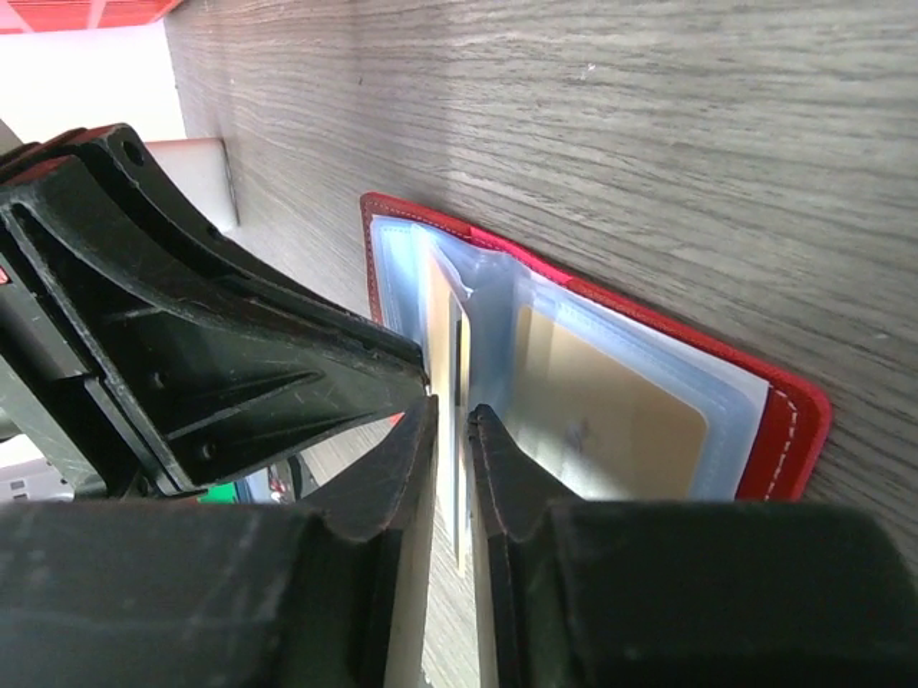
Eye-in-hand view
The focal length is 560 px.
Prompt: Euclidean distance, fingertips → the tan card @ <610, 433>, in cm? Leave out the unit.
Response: 4.3

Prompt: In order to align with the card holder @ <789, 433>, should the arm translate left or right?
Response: right

